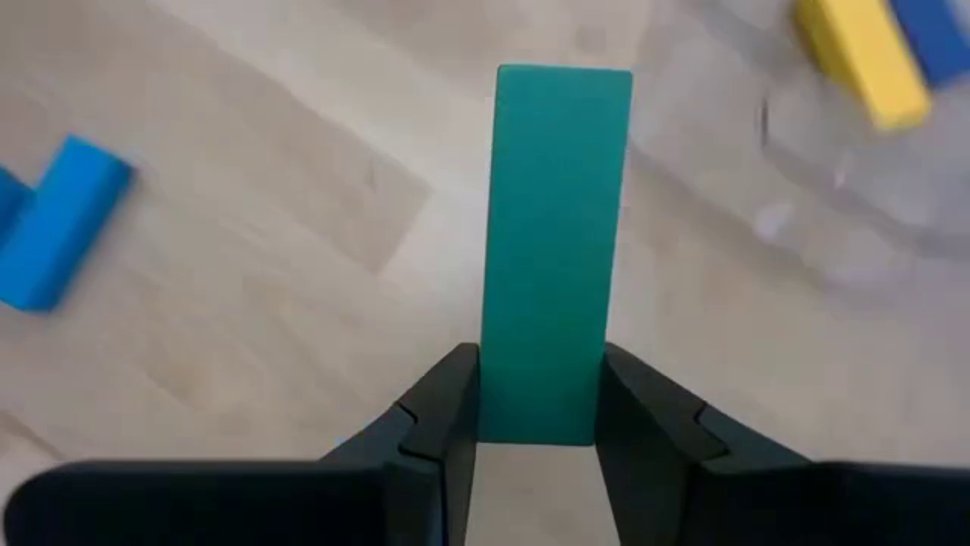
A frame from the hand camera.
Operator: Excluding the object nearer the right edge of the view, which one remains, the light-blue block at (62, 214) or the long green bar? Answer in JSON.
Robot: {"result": "the light-blue block"}
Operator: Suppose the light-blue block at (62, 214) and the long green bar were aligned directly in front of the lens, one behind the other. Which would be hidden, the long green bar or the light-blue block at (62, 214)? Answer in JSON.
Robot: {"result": "the light-blue block"}
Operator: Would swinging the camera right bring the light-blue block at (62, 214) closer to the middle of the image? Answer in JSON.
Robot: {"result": "no"}
